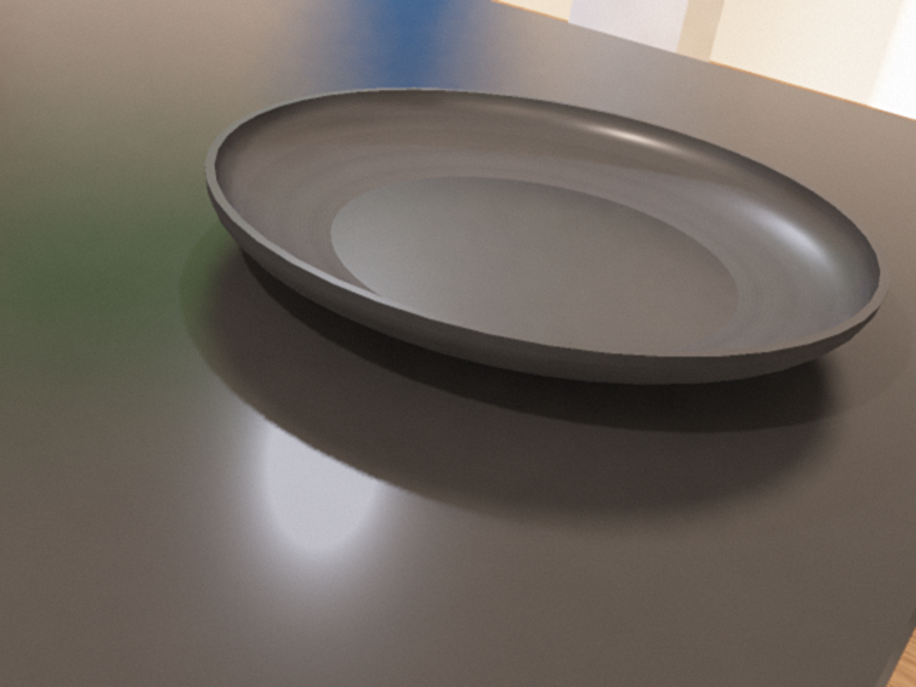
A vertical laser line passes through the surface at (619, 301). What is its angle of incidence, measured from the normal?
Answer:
~0°
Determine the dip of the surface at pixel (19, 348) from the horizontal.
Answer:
~0°
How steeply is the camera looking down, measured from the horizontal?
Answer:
~29°
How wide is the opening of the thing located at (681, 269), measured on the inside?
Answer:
~26.3 cm
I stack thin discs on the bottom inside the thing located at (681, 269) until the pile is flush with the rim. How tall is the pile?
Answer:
~2.9 cm
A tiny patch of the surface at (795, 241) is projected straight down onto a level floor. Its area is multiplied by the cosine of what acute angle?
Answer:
~27°
